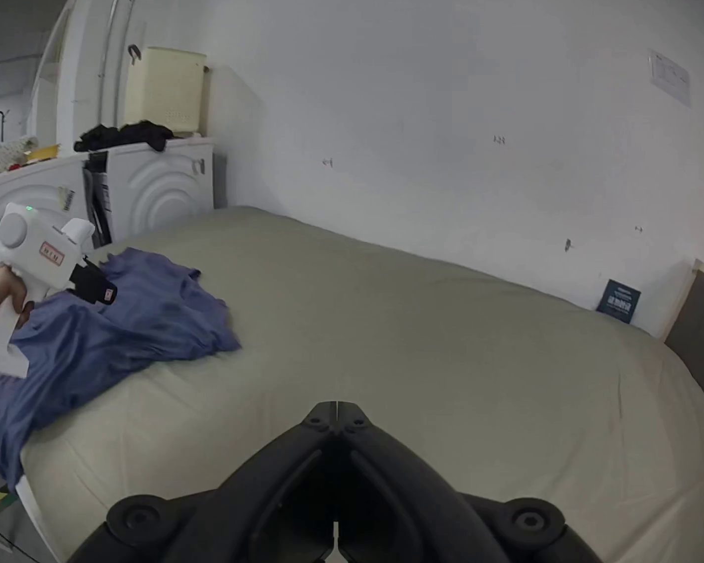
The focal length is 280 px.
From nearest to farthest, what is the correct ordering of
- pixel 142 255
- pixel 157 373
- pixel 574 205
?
1. pixel 157 373
2. pixel 142 255
3. pixel 574 205

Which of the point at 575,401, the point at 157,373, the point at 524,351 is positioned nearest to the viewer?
the point at 157,373

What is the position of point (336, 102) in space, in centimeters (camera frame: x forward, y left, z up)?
(98.3, 5.5, 71.6)

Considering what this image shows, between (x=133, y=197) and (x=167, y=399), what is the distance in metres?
0.970

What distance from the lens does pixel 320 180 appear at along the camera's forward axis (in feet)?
3.770

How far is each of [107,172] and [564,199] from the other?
1.643 m

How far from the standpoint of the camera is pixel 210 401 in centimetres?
34.3

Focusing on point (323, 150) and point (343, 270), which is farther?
point (323, 150)

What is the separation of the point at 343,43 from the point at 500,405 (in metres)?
1.268

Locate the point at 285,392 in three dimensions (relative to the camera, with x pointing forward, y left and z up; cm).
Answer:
(38.3, 9.6, -16.2)

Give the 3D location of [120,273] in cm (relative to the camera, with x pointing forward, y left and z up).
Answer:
(58.8, 61.8, 2.2)

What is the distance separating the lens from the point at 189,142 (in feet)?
3.411

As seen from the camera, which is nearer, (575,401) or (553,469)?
(553,469)

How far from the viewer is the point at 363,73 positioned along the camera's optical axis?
0.893 m

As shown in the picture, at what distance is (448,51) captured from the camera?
0.738 metres

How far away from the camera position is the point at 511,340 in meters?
0.564

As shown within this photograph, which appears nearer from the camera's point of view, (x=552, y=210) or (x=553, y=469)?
(x=553, y=469)

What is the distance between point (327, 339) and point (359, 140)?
83.3 cm

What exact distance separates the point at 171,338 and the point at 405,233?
882 millimetres

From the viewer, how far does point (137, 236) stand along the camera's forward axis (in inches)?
32.19

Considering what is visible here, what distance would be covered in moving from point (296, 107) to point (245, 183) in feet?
1.569

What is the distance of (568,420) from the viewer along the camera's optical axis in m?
0.360

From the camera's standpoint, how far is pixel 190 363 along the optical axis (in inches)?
15.60
